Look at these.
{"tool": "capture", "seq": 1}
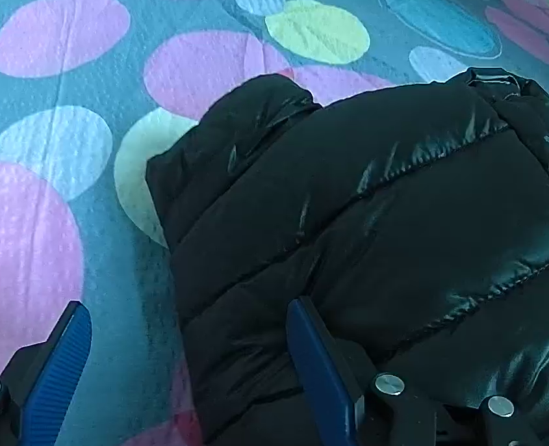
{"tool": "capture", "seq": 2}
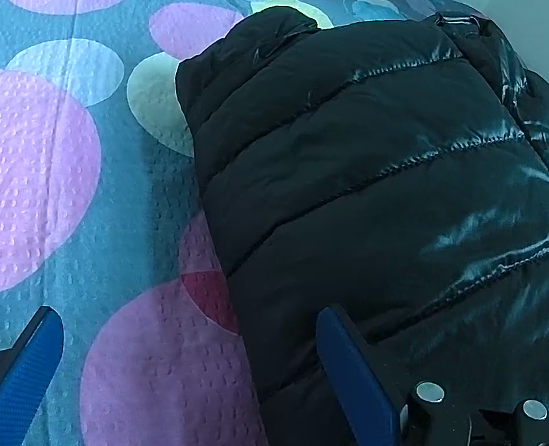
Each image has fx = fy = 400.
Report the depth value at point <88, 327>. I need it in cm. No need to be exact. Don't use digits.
fifteen centimetres
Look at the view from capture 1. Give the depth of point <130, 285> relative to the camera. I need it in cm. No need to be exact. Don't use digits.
eighteen centimetres
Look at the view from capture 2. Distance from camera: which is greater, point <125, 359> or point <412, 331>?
point <125, 359>
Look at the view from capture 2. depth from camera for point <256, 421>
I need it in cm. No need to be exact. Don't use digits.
sixteen centimetres
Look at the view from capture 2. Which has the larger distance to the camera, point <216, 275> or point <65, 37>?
point <65, 37>
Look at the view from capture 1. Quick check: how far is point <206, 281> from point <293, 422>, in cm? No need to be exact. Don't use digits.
six centimetres
